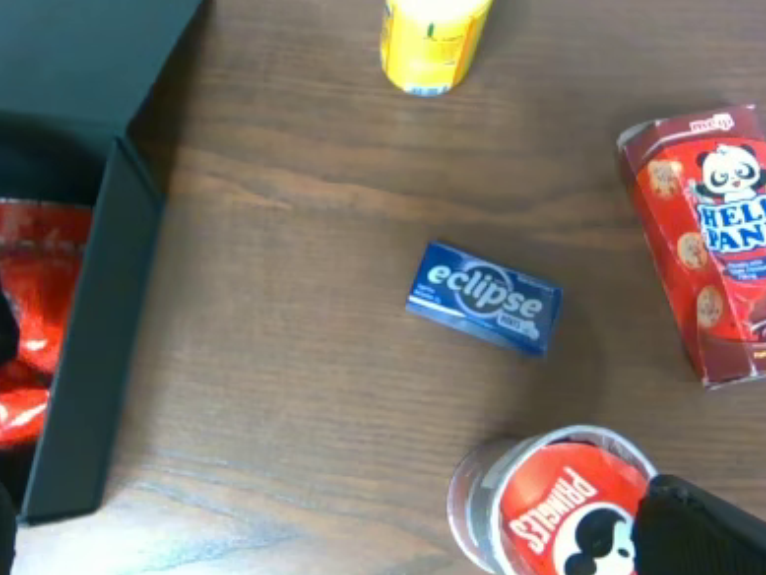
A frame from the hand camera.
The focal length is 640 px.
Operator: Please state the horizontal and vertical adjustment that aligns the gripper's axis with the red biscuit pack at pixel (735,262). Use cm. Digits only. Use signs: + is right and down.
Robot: (20.8, 4.8)
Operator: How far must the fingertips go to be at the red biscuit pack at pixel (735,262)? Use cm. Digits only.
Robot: 31.2
